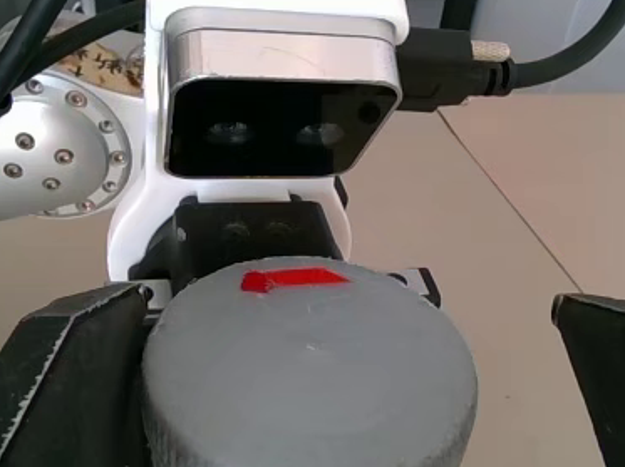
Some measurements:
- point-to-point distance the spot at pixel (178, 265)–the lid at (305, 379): 2.4 inches
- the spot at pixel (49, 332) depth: 2.8 inches
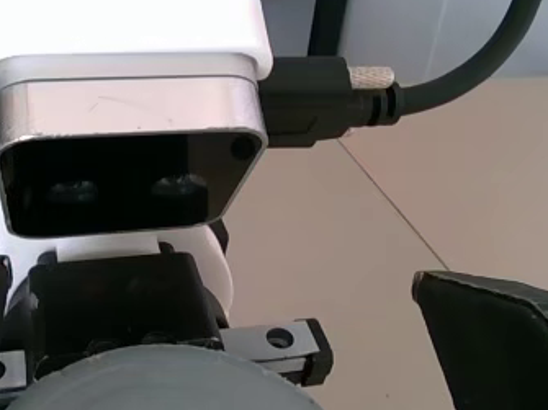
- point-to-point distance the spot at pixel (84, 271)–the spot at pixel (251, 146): 2.3 inches
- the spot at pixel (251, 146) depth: 4.1 inches
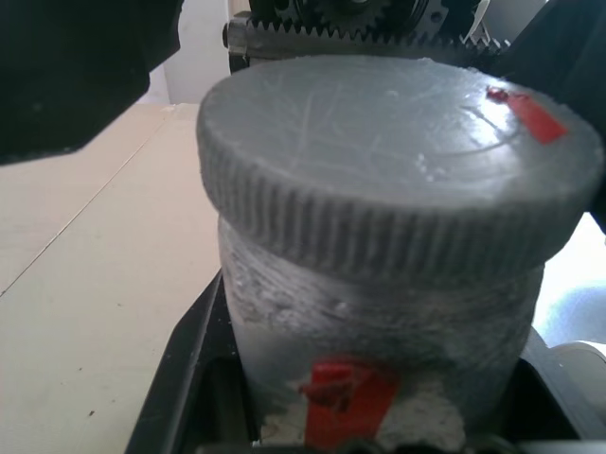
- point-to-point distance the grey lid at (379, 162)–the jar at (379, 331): 1.0 inches
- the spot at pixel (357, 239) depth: 1.9 inches
